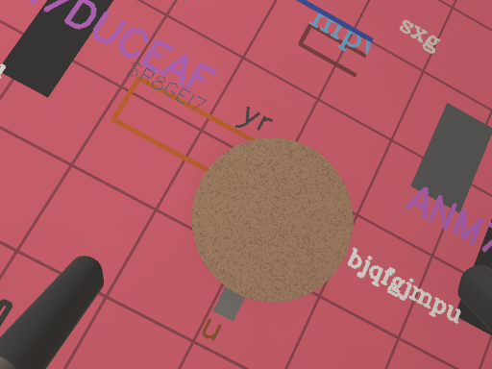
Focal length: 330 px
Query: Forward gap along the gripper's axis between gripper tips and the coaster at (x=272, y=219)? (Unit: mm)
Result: It's 100 millimeters.
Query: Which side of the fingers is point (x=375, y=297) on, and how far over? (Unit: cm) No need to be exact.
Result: Maybe 7 centimeters right.
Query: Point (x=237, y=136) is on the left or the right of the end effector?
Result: Left, no doubt.
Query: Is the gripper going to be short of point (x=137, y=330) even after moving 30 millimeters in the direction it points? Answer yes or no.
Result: yes
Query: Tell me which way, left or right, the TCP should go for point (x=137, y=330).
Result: I'm going with left.
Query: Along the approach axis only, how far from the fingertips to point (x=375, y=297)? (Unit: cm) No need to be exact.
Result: About 9 centimeters along the axis.
